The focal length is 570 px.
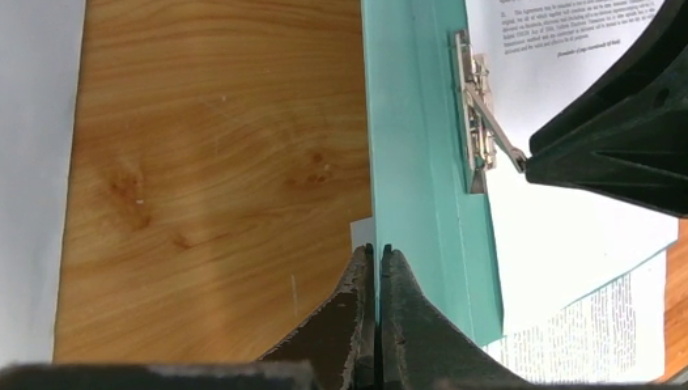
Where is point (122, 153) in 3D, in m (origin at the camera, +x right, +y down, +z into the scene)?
(-0.094, -0.018, 0.247)

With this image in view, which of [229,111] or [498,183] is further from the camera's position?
[498,183]

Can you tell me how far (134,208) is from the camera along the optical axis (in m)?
0.253

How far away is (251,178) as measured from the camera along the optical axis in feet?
0.908

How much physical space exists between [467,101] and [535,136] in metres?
0.053

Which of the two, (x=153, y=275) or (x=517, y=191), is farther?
(x=517, y=191)

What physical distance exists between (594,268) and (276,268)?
255mm

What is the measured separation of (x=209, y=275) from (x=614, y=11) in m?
0.321

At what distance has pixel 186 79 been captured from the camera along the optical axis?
25.5 centimetres

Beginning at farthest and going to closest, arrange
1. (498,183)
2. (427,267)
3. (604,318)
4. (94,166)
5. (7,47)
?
(604,318), (498,183), (427,267), (94,166), (7,47)

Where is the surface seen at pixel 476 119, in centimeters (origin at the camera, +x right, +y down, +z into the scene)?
(7.9, -4.5, 33.1)

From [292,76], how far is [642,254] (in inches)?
13.04

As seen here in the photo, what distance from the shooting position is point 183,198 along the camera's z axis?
0.861 ft

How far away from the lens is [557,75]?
363mm

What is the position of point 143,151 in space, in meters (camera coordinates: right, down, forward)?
(-0.087, -0.019, 0.251)

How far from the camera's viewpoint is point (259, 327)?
0.950 ft

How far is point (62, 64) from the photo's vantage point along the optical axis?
23.1 cm

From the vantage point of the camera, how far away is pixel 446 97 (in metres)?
0.322

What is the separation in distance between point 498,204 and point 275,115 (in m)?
0.159

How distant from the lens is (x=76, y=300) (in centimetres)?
24.7

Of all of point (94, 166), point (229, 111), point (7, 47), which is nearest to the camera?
point (7, 47)

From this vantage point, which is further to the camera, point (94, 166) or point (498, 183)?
point (498, 183)

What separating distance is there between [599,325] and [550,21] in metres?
0.236
